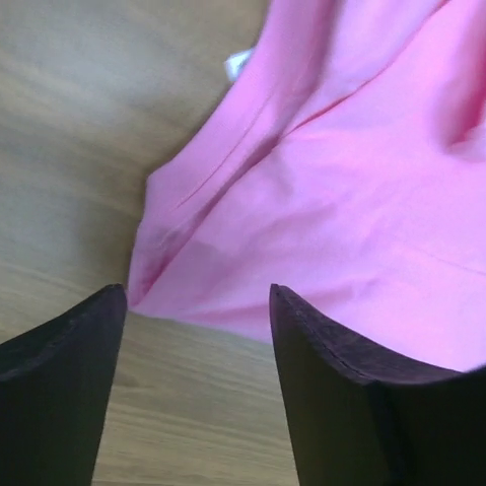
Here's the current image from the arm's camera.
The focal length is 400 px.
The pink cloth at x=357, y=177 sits 9 cm from the gripper's fingertips.
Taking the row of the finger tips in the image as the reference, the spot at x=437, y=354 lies below it.
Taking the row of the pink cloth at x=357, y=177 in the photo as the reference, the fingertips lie below it.
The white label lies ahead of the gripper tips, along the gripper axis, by 8 cm.
